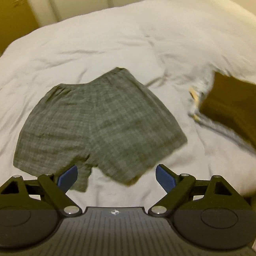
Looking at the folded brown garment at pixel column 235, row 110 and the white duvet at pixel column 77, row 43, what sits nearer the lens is the folded brown garment.
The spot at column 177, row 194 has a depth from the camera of 68 millimetres.
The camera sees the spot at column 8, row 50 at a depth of 768 millimetres.
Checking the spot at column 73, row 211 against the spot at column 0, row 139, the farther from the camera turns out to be the spot at column 0, row 139.
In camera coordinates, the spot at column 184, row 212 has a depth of 52 millimetres.
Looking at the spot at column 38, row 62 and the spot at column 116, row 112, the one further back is the spot at column 38, row 62.
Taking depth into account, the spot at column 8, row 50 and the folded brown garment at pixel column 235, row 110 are 1498 millimetres apart.
